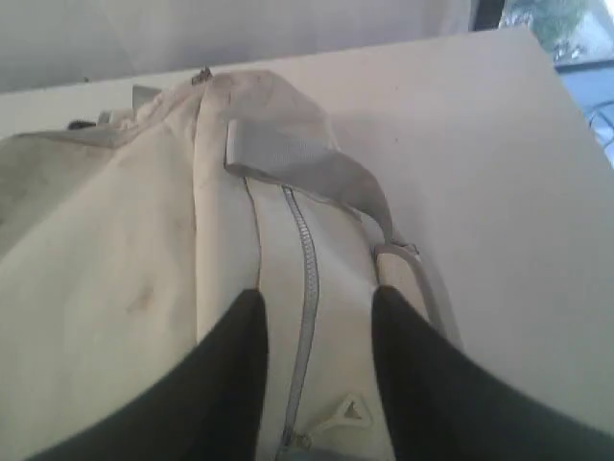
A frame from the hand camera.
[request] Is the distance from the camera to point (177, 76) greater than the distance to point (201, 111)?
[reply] Yes
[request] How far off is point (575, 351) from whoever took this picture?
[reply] Point (575, 351) sits about 34.4 centimetres away.
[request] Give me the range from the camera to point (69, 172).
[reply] 38.9 centimetres or so.
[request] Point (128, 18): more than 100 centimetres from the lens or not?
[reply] No
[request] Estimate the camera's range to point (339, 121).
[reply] Its depth is about 50.7 centimetres.
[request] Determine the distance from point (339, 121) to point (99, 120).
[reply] They're about 26.2 centimetres apart.
